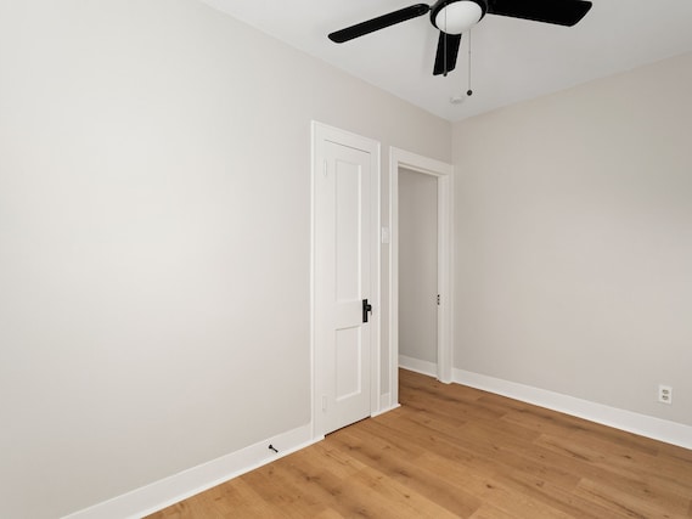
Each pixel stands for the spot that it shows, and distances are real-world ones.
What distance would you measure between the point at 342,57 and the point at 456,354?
10.1 feet

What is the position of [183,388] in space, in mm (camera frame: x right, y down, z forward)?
(-915, 728, 2099)

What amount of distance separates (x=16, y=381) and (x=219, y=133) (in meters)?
1.57

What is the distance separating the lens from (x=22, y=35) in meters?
1.65

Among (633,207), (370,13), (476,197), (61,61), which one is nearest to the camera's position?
(61,61)

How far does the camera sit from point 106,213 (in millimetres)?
1856

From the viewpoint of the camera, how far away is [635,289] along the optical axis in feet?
9.06

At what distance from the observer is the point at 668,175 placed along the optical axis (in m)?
2.61

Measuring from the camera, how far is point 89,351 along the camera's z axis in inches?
71.4

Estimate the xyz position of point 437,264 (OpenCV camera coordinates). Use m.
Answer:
(1.02, 0.05, 3.99)

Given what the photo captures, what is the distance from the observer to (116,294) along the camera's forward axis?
1.88 metres

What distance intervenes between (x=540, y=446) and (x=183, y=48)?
346 centimetres

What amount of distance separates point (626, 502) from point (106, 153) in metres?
3.31

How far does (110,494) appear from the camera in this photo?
1866 mm

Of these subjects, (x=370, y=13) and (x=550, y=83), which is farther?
(x=550, y=83)

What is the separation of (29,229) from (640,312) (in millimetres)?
3878

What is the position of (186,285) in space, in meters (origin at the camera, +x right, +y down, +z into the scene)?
(-0.90, 0.15, 2.11)

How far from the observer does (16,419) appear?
164 centimetres

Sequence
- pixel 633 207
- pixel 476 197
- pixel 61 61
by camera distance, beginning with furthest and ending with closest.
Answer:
pixel 476 197 → pixel 633 207 → pixel 61 61

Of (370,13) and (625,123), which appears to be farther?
(625,123)

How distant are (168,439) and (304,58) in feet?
8.48

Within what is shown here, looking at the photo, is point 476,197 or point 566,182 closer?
point 566,182

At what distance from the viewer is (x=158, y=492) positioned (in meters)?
2.00
